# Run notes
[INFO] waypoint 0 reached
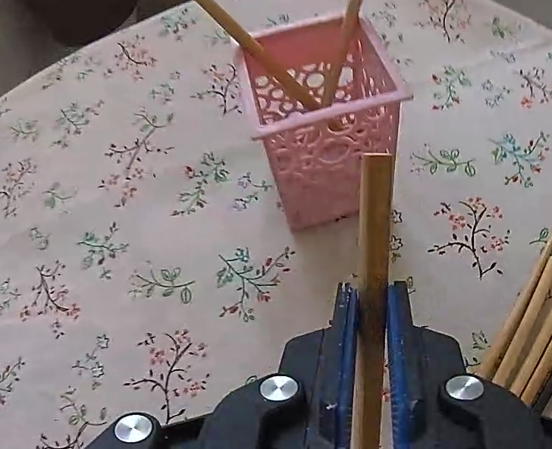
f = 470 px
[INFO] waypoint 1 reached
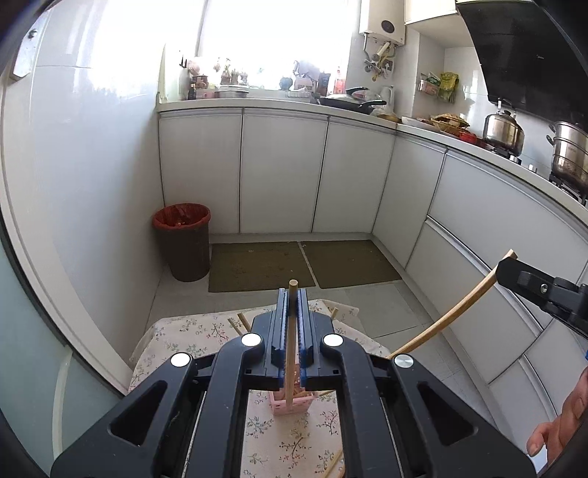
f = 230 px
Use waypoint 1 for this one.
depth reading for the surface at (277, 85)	130.6 cm.
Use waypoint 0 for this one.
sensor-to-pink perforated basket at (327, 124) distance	21.2 cm.
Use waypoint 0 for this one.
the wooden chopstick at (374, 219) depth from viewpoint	10.6 cm.
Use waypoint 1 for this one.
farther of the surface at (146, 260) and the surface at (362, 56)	The surface at (362, 56).
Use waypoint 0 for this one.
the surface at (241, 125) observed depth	33.8 cm.
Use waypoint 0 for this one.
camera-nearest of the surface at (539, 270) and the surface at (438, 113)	The surface at (539, 270).
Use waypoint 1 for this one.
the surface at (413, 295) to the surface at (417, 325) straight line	20.4 cm.
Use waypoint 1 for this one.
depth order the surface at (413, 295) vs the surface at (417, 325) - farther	The surface at (413, 295).
